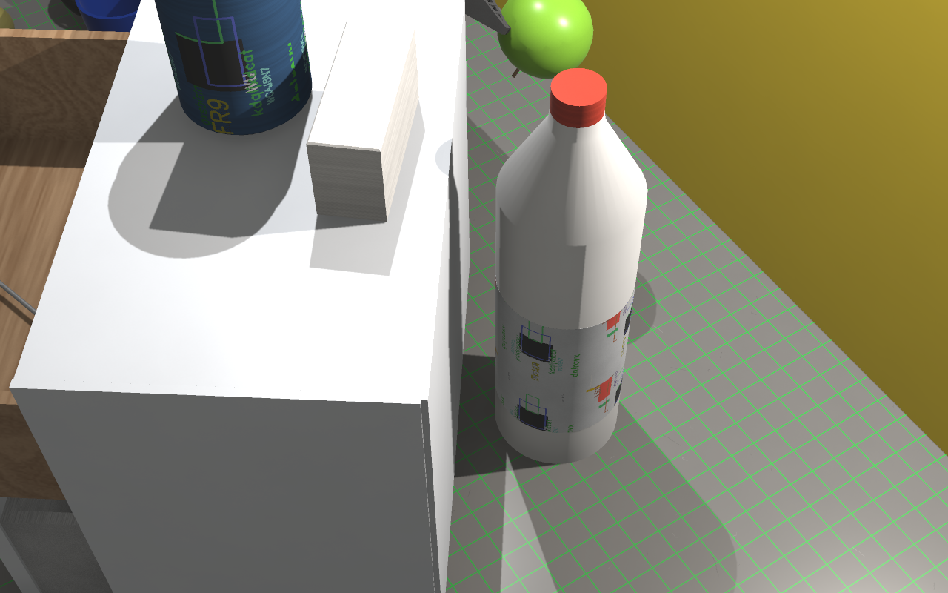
How far apart are the block @ (364, 121) and the bottle @ (565, 276) in real space, point to point? Say it as you would aloud. One hundred fifty-four millimetres
How far apart are the spot at pixel (527, 389) and the spot at pixel (309, 532) in real space, point to point? Say it as you would aloud. One hundred eighty-five millimetres
How far apart are the spot at pixel (772, 405) and the spot at pixel (200, 317) in real space, point to point? Say it as you would aloud. Four hundred fifty-three millimetres
How far apart are the spot at pixel (33, 251) and the spot at pixel (325, 568) in real space, point to point? Say it as you would aloud. Two hundred ninety-one millimetres
Say the depth of the bottle @ (565, 276). Say it as you would aloud. Seven hundred forty-four millimetres
